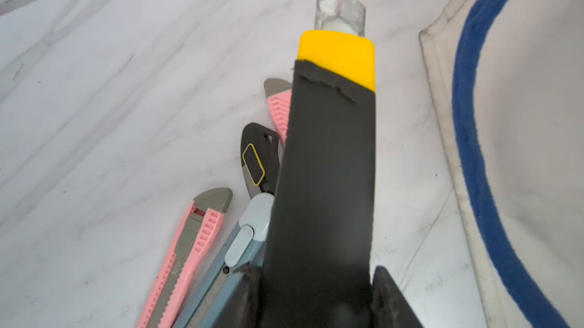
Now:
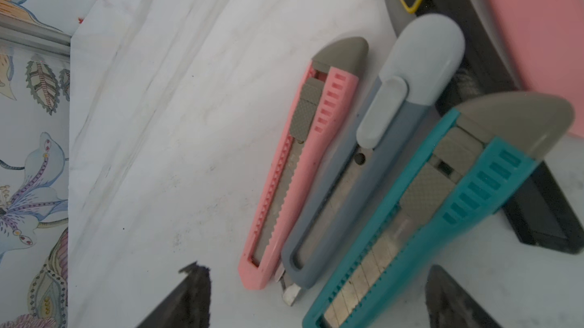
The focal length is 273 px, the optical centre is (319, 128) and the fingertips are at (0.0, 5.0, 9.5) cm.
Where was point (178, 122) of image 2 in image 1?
[40, 237]
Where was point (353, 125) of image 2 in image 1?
[223, 249]
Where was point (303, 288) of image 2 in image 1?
out of view
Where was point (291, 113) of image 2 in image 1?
[177, 238]
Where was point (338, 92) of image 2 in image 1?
[212, 224]
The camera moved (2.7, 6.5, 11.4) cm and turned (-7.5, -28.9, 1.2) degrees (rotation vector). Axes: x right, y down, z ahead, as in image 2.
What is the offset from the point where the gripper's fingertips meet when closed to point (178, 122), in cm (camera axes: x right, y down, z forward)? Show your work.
Match in image 1: (40, 237)
Lens distortion: small
Corrected for the turn = (40, 237) rotated by (7.5, 28.9, -1.2) degrees = (243, 177)
Shift in x = 243 - 178 = 65 px
Pixels from centre = 243 - 319 = -76 px
Depth = (focal length * move right - pixels from centre * move ahead) / shift = (273 * 2.7 - (-76) * 11.4) / 65 = (737.1 - (-866.4)) / 65 = 1603.5 / 65 = 24.7 cm
Right of the camera = (x - centre x) * depth / focal length = (178 - 319) * 24.7 / 273 = -12.8 cm
Down from the camera = (y - centre y) * depth / focal length = (122 - 128) * 24.7 / 273 = -0.5 cm
From the fingertips = (right, down, depth) - fingertips = (-12.8, -0.5, 24.7) - (0.0, 5.0, 9.5) = (-12.8, -5.5, 15.2) cm
Between the fingers? no
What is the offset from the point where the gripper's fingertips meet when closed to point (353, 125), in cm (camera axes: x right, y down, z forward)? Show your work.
Match in image 1: (223, 249)
Lens distortion: small, but non-square pixels can throw off triangulation
Depth by eye ≈ 13.3 cm
Right of the camera = (x - centre x) * depth / focal length = (353 - 319) * 13.3 / 273 = 1.7 cm
Down from the camera = (y - centre y) * depth / focal length = (125 - 128) * 13.3 / 273 = -0.1 cm
From the fingertips = (right, down, depth) - fingertips = (1.7, -0.1, 13.3) - (0.0, 5.0, 9.5) = (1.7, -5.1, 3.8) cm
Between the fingers? no
